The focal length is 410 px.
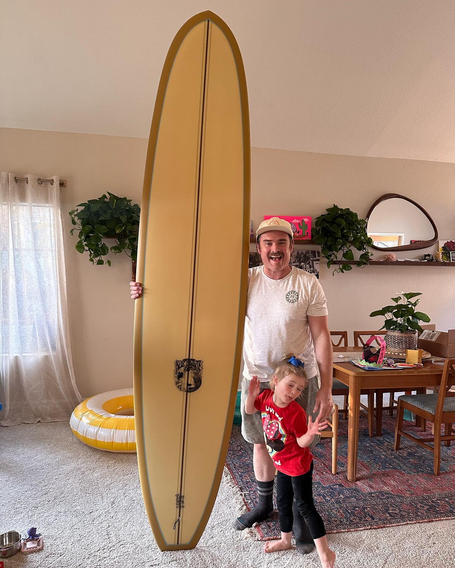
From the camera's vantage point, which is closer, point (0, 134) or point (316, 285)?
point (316, 285)

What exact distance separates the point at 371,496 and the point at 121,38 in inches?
130

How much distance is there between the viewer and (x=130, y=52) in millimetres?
2965

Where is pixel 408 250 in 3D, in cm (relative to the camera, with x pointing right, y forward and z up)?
(188, 428, 35)

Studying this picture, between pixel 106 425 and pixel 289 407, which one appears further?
pixel 106 425

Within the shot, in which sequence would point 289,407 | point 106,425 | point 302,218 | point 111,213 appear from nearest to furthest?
point 289,407 < point 106,425 < point 111,213 < point 302,218

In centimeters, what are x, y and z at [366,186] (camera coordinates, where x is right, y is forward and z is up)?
(142, 418, 99)

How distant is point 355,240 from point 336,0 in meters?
1.95

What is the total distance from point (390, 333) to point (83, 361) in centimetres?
254

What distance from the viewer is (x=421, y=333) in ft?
10.5

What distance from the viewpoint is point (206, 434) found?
1.80m

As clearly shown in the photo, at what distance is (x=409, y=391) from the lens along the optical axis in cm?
335

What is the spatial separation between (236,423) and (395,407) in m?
1.38

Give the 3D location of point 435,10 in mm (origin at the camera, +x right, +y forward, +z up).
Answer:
(1449, 2867, 1910)

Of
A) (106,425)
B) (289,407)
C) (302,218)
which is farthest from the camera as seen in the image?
(302,218)

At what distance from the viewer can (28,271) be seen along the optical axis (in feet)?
11.1

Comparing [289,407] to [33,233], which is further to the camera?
[33,233]

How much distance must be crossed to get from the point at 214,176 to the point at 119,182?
2.07m

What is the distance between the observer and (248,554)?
1720 millimetres

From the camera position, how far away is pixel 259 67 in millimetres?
3189

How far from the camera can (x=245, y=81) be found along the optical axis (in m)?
1.86

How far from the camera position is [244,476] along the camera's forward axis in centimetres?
241

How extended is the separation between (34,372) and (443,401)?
3.04m
